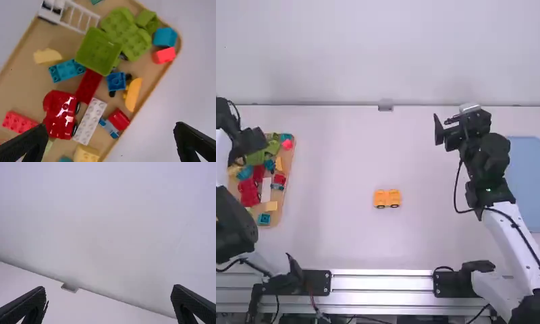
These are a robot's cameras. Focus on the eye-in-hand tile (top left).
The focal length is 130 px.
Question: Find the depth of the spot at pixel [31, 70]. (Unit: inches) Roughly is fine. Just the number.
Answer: 10

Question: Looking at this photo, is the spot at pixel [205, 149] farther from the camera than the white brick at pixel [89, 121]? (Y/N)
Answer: N

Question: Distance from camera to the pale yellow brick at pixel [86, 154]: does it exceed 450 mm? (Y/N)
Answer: N

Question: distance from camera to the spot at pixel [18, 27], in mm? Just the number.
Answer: 260

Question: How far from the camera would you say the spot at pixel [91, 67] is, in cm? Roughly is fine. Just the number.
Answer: 22

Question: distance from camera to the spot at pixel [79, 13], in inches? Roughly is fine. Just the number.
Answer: 10

